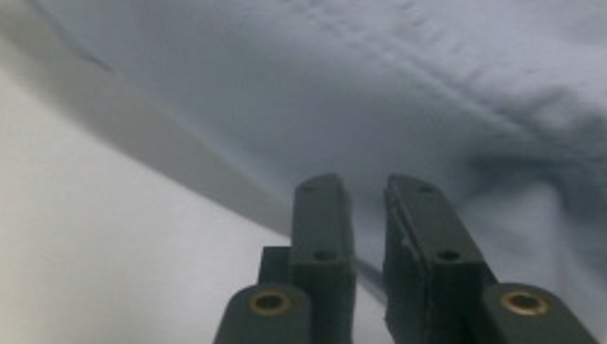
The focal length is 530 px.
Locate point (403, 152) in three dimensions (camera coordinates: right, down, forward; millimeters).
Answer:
(24, -5, 124)

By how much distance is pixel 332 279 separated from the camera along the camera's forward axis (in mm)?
75

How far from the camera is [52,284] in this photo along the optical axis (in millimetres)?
146

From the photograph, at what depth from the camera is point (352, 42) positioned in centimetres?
13.3

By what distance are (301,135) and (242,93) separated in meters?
0.023

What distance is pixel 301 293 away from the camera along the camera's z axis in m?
0.070

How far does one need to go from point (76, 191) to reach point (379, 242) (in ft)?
0.312

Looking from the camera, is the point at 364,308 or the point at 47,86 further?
the point at 47,86

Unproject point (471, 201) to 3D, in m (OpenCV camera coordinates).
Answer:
(0.039, 0.007, 0.122)

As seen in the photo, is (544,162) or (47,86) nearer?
(544,162)

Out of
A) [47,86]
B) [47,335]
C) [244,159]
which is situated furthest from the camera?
[47,86]

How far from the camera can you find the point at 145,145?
17.5 cm

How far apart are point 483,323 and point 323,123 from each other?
76 mm

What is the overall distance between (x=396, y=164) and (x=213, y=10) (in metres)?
0.062

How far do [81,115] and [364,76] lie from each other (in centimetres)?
10.5

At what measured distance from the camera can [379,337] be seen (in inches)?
5.19

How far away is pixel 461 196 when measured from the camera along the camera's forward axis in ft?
0.406

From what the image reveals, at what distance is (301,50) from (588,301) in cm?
8.9

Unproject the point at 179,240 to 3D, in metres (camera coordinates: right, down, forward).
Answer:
(-0.036, 0.020, 0.153)

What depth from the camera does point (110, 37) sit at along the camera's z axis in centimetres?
16.0

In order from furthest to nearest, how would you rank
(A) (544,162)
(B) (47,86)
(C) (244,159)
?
(B) (47,86) > (C) (244,159) > (A) (544,162)

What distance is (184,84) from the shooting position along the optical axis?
0.156m

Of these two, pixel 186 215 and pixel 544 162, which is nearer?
pixel 544 162
